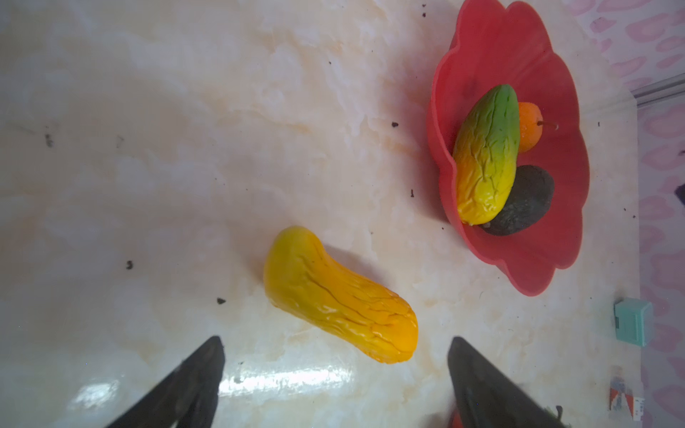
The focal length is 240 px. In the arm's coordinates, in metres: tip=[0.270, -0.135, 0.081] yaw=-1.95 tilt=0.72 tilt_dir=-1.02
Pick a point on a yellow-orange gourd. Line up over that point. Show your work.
Yellow-orange gourd: pixel (341, 296)
Going straight down, the gripper lands at: (298, 321)
Gap right in the picture ≈ 0.022 m
Gap up in the picture ≈ 0.011 m
Picture right, in the arm's axes = (cos(yaw), sin(yaw)) = (cos(-1.95), sin(-1.95)) = (-0.370, -0.929)
Picture up, in the arm's axes = (-sin(yaw), cos(yaw)) = (0.929, -0.370)
Move = gap right × picture right + gap up × picture up = 0.022 × (-0.370, -0.929) + 0.011 × (0.929, -0.370) = (0.002, -0.025) m
Target = tip + move = (0.270, -0.135) + (0.002, -0.025) = (0.272, -0.160) m
Length of the move = √(0.002² + (-0.025)²) = 0.025 m
Lined up to begin with (within 0.02 m)? 0.025 ≥ 0.02, so no
